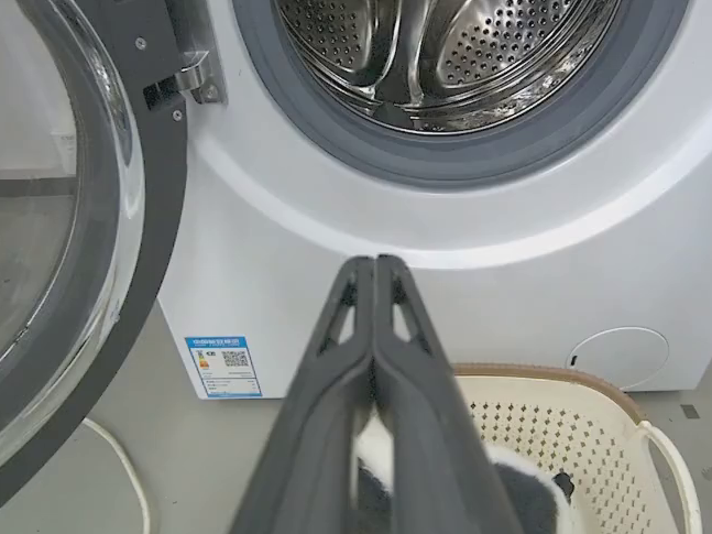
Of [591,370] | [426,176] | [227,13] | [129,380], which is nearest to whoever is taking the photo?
[227,13]

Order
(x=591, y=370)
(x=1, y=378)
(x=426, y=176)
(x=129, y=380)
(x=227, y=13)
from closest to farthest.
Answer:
(x=1, y=378) < (x=227, y=13) < (x=426, y=176) < (x=591, y=370) < (x=129, y=380)

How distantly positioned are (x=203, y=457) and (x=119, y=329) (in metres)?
0.312

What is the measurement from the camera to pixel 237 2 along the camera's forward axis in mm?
397

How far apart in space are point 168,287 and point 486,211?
1.078 ft

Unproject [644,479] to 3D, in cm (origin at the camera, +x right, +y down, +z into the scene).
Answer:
(24.8, 18.4, 45.2)

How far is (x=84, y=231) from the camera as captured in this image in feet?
1.124

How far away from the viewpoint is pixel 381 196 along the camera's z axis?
1.637 ft

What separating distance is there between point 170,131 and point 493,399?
390 millimetres

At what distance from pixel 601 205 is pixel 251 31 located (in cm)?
34.0

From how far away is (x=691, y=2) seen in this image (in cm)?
37.2

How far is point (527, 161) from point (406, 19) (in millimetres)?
366

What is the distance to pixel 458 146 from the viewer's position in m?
0.478

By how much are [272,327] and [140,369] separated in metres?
0.291

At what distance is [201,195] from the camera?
0.487m

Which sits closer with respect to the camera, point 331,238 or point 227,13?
point 227,13

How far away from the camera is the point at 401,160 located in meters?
0.477

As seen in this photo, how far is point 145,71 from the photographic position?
1.191ft

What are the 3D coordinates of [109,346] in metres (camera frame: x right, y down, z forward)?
(-0.178, 0.057, 0.400)

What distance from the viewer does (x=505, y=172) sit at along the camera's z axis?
1.551 ft

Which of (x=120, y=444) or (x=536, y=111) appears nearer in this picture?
(x=536, y=111)

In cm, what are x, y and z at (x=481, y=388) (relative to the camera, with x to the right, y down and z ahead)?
(12.5, 12.3, 54.0)
